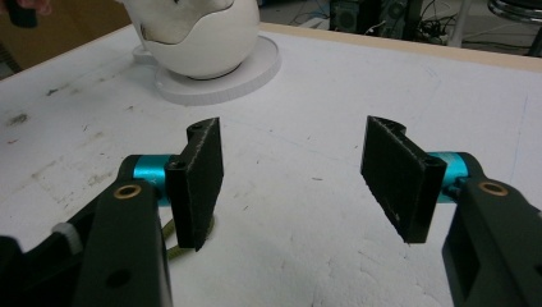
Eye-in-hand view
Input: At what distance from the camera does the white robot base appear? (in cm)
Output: 34 centimeters.
